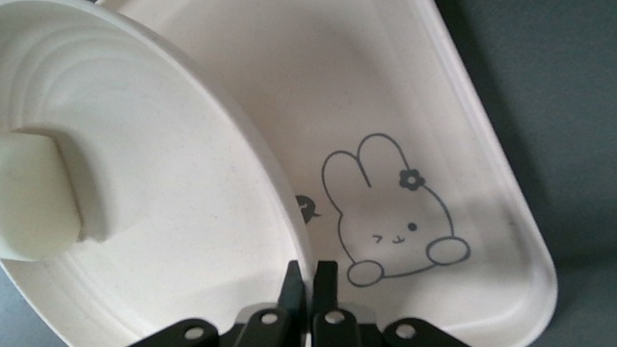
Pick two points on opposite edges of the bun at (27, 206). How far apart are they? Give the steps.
True span ≈ 5.6 cm
Edges: (27, 134), (27, 260)
Apparent span = 260 - 134 = 126 px
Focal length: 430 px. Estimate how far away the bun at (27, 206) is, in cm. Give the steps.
Distance from the camera = focal length · true span / apparent span = 430 · 5.6 / 126 = 19.1 cm
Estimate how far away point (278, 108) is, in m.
0.195
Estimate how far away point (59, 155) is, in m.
0.205
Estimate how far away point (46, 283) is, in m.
0.221
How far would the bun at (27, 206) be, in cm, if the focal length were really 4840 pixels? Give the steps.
Distance from the camera = focal length · true span / apparent span = 4840 · 5.6 / 126 = 215.1 cm
